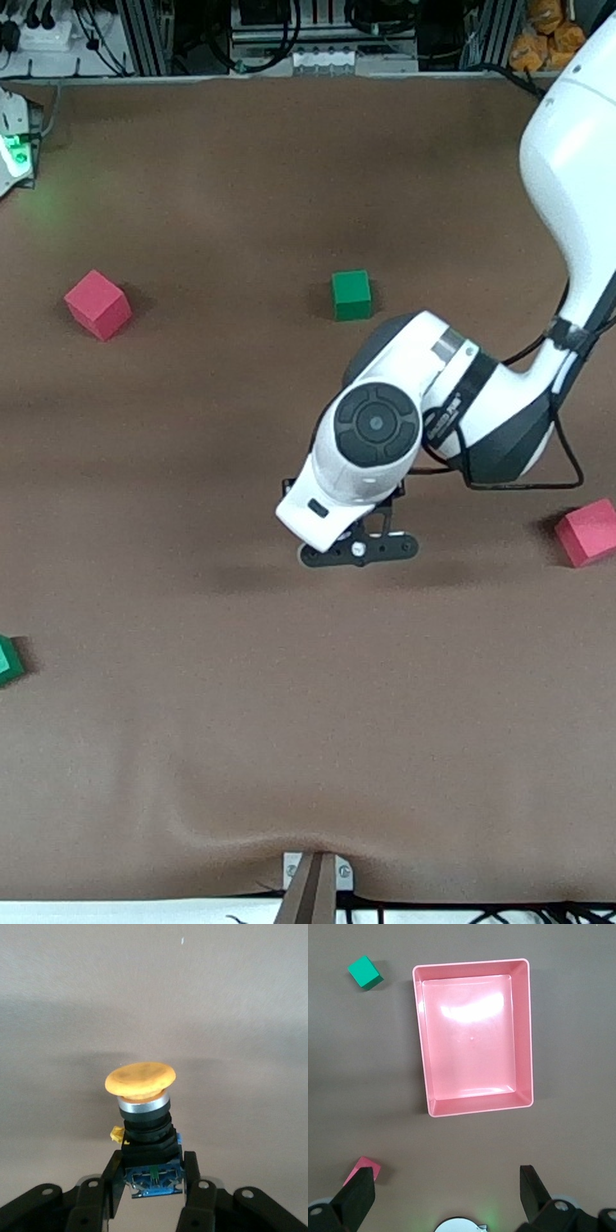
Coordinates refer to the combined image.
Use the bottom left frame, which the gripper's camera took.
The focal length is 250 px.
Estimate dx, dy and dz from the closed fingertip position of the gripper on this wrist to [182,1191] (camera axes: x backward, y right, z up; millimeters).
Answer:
(17, 17, -4)

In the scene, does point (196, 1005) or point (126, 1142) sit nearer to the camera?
point (126, 1142)

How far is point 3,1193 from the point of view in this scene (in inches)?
9.81

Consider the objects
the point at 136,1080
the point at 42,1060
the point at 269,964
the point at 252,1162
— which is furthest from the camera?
the point at 252,1162

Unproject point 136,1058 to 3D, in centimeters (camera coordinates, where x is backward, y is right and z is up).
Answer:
(-21.5, -1.5, 1.6)

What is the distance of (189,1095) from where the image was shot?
8.80 inches

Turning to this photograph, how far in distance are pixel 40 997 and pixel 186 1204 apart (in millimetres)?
185

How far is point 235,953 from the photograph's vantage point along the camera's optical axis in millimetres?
192

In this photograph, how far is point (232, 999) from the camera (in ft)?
0.66

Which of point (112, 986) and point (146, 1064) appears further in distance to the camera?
point (112, 986)

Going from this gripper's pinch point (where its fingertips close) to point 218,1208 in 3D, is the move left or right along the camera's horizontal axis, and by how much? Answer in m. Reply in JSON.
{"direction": "right", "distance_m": 0.027}

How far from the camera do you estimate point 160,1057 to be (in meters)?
0.21

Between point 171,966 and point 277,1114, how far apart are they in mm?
164

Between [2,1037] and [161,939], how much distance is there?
0.491ft

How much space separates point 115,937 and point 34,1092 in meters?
0.14

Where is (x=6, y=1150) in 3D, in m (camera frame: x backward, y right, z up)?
(-0.237, -0.136, -0.067)

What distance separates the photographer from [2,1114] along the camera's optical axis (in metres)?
0.23

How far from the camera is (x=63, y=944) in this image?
0.628 feet

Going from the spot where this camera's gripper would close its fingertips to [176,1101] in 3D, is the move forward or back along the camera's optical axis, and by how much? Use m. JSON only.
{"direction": "forward", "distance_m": 0.061}

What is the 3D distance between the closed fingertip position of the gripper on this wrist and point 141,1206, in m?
0.11

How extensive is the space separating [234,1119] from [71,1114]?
5.91 inches

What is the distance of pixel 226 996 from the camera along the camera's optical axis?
7.91 inches

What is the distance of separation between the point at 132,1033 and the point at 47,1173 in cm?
15.8

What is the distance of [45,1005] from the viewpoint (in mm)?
203

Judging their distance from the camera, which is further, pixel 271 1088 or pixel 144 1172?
pixel 271 1088

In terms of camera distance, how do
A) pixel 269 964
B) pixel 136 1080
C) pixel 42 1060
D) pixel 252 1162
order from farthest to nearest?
pixel 252 1162 > pixel 42 1060 > pixel 269 964 > pixel 136 1080

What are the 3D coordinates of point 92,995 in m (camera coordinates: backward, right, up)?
(-0.201, -0.048, 0.065)
